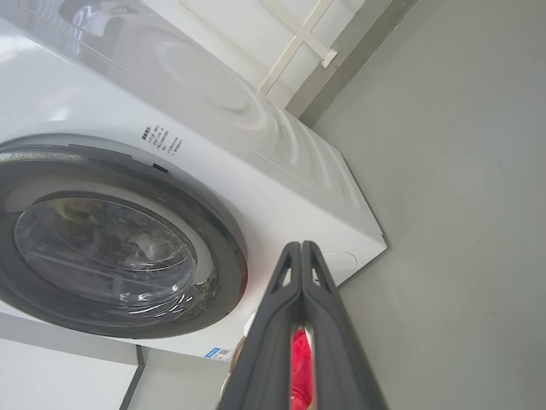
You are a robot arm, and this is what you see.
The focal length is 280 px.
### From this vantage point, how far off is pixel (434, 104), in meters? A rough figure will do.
Around 0.62 meters

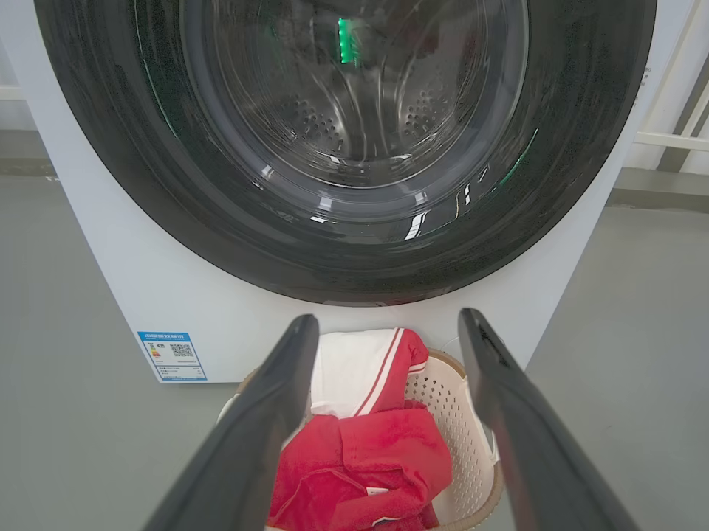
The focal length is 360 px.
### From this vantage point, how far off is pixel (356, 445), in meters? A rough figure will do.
Around 0.43 meters

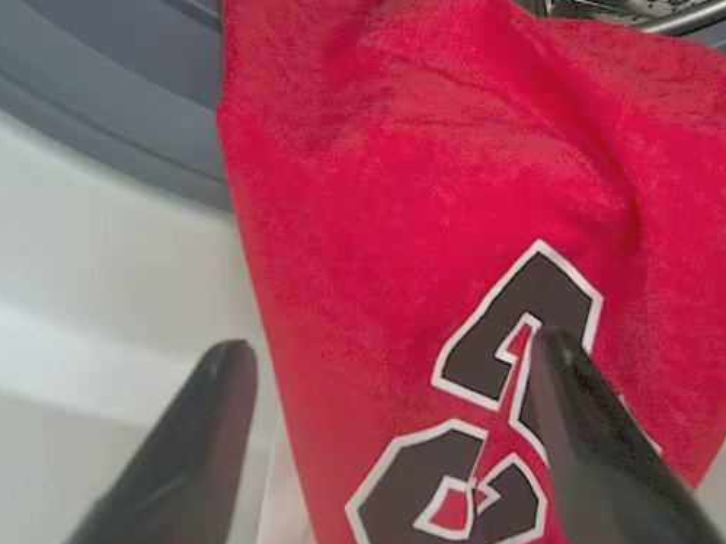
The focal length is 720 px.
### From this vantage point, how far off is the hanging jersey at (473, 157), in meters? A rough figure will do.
Around 0.15 meters

